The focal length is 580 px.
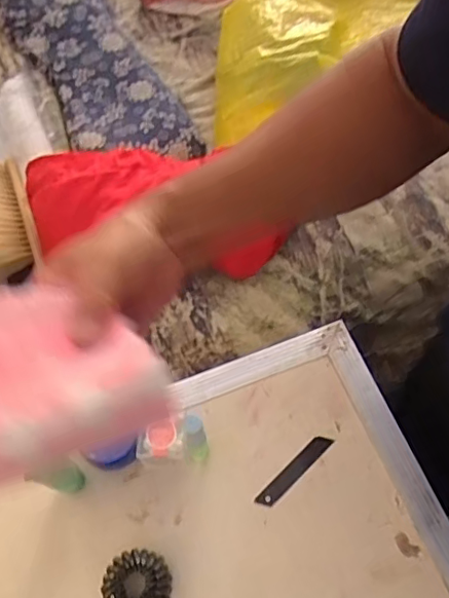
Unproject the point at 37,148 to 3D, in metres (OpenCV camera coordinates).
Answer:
(-0.295, -0.235, 0.928)

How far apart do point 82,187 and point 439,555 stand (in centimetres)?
62.0

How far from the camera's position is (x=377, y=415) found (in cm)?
61.8

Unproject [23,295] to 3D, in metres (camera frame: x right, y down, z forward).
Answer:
(-0.123, -0.002, 0.352)

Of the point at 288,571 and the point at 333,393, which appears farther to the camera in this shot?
the point at 333,393

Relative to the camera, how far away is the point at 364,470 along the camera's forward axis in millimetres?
588

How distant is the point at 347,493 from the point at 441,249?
0.459 meters

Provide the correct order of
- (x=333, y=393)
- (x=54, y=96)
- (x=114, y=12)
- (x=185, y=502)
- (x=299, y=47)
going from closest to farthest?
(x=185, y=502) < (x=333, y=393) < (x=299, y=47) < (x=54, y=96) < (x=114, y=12)

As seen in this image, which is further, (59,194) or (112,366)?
(59,194)

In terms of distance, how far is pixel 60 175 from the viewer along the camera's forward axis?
0.819m

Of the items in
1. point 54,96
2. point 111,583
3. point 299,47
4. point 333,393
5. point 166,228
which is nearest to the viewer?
point 166,228

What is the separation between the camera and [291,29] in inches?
35.69

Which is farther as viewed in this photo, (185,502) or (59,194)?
(59,194)

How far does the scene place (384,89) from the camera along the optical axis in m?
0.454

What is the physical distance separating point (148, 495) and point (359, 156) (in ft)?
1.236

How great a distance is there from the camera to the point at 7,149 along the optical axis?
0.956m

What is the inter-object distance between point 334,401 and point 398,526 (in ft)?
0.465

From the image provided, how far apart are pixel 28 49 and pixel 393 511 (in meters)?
0.940

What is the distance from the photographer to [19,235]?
88.2 cm

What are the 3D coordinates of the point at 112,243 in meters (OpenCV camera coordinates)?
(-0.073, -0.036, 0.381)

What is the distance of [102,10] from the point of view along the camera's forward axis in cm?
107.9

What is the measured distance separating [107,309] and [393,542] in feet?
1.261

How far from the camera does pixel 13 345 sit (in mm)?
328
